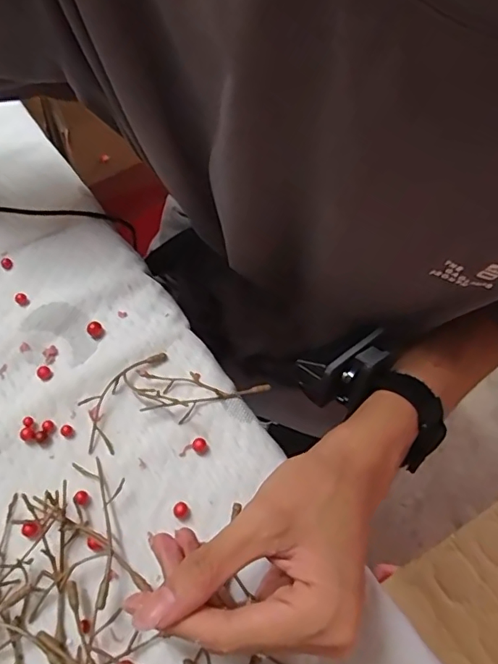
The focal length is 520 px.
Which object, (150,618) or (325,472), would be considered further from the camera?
(325,472)

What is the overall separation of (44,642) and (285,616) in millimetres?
122

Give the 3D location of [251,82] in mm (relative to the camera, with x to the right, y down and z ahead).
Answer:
(1, -112, 234)

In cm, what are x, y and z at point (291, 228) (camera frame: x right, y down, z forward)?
(2.4, -6.0, 30.1)

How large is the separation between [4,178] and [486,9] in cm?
37.3

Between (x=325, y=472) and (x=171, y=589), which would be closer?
(x=171, y=589)

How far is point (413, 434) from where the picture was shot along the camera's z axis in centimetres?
30.8

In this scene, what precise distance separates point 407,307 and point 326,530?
16.6cm

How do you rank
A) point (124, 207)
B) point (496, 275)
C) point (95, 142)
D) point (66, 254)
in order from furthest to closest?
point (124, 207)
point (95, 142)
point (66, 254)
point (496, 275)

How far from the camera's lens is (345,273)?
0.318 m

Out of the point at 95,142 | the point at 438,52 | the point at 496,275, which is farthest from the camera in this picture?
the point at 95,142

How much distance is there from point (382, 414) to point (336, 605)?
0.115 metres

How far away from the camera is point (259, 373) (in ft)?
1.710

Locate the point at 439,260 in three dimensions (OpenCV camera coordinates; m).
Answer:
(0.107, -0.040, 0.294)

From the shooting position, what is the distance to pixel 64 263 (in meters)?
0.379

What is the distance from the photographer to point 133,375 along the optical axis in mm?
334

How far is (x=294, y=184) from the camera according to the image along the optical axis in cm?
27.1

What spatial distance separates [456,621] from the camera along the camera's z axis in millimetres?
523

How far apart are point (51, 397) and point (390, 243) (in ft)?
0.726

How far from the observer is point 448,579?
21.41 inches

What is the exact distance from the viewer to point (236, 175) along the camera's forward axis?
28.6 centimetres

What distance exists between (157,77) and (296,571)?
25.9 centimetres

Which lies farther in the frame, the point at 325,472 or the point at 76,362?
the point at 76,362
